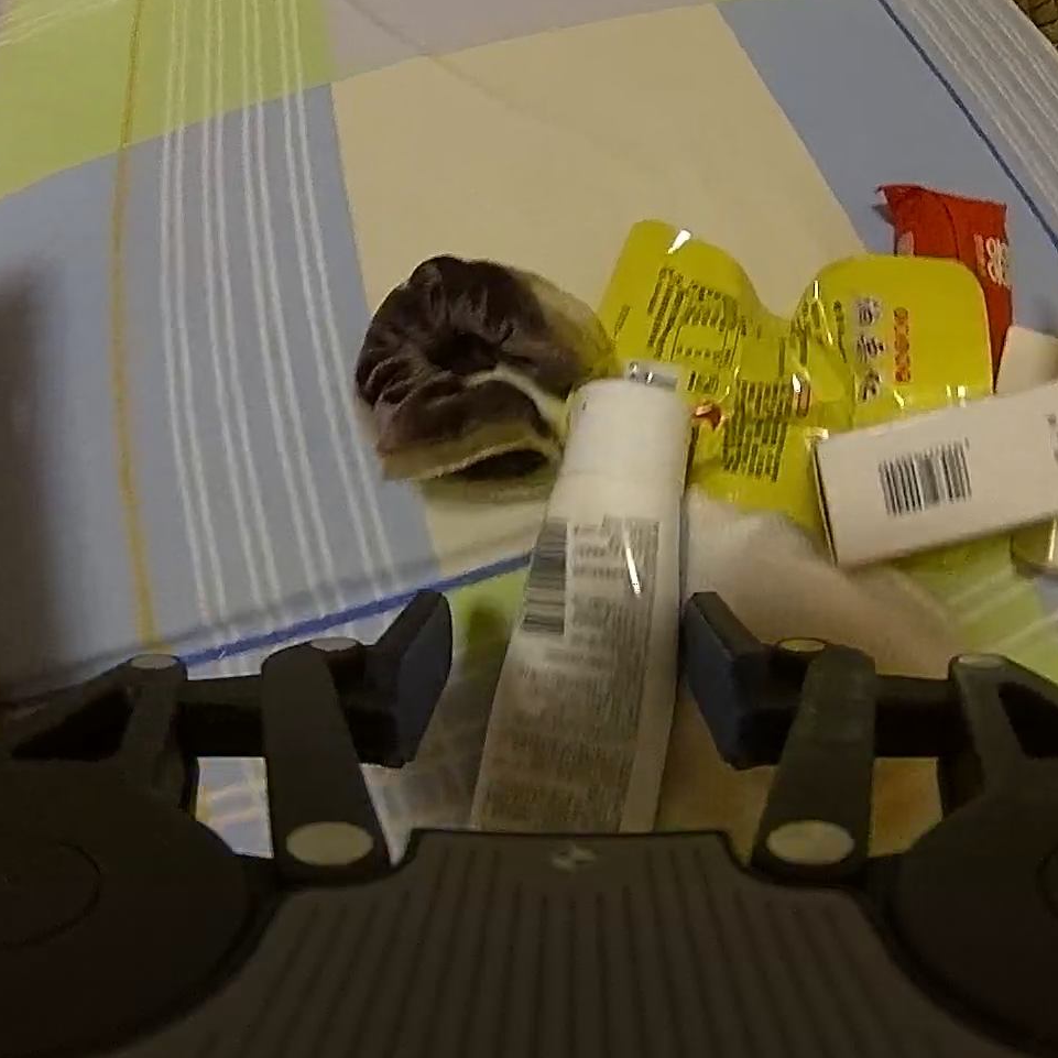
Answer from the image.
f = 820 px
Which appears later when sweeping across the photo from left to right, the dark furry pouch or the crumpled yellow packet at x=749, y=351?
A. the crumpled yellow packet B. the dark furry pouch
A
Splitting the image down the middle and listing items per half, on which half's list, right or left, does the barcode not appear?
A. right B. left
B
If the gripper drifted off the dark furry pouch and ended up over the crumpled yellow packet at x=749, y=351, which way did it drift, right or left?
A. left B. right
B
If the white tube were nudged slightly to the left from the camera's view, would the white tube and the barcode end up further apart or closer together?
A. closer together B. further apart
B
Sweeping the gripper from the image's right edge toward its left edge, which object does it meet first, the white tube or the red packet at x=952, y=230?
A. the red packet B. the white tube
A
